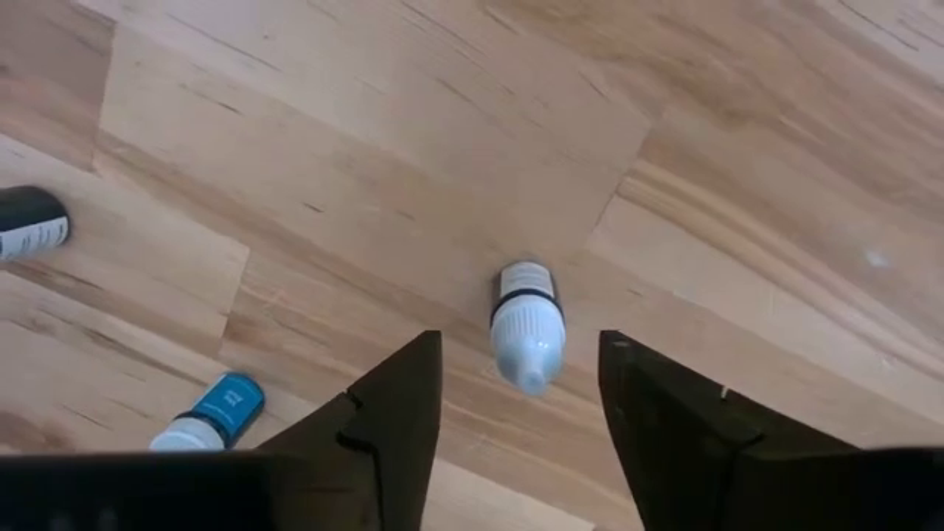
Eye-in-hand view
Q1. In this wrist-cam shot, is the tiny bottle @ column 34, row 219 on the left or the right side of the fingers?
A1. left

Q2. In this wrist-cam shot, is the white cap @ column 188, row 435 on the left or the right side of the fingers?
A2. left

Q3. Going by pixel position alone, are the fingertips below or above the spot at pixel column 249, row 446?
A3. above

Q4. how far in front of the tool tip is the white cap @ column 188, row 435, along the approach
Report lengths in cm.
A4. 1.0 cm

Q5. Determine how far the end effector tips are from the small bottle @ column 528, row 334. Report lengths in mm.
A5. 8 mm

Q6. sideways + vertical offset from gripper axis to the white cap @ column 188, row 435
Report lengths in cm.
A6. left 9.1 cm and down 3.4 cm

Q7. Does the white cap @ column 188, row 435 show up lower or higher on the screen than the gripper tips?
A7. lower

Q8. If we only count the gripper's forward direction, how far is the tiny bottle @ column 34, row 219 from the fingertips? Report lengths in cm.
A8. 3.2 cm

